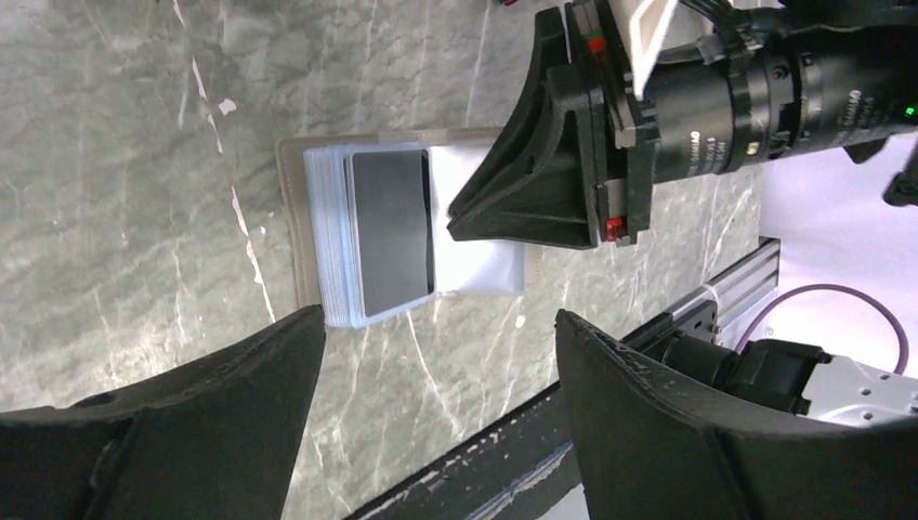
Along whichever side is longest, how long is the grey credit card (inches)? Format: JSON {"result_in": 3.3}
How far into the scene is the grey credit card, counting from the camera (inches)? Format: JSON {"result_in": 9.7}
